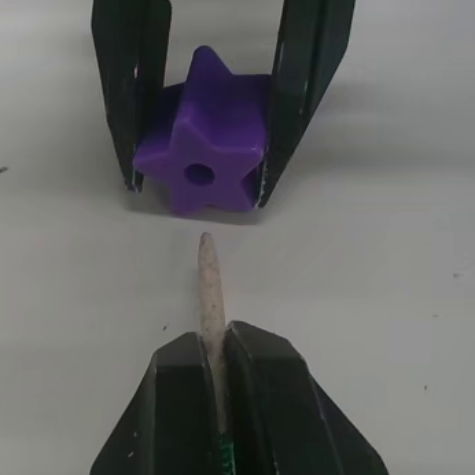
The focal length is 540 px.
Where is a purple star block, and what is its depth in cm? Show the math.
Position in the image: (202, 147)
Opposite edges: (189, 212), (217, 56)
Apparent size = sqrt((217 - 189)^2 + (212 - 56)^2) = 158 px
Real size: about 3.9 cm
Distance from the camera = focal length * real size / apparent size = 540 * 3.9 / 158 = 13.3 cm
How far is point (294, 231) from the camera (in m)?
0.142
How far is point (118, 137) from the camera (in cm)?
13.6
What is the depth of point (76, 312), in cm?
13.2
